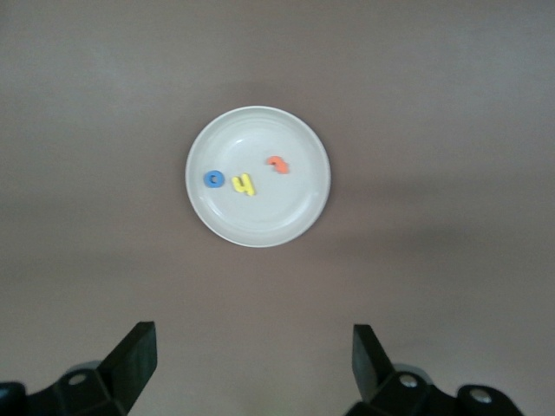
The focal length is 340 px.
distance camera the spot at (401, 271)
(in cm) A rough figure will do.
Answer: Around 53 centimeters
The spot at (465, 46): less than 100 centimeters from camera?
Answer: Yes
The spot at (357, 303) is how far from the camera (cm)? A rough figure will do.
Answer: Around 54 centimeters
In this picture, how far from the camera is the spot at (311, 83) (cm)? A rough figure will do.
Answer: Around 46 centimeters
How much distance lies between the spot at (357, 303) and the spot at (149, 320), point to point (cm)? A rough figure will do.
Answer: Around 34 centimeters
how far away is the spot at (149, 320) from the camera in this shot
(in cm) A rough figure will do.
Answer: Around 55 centimeters
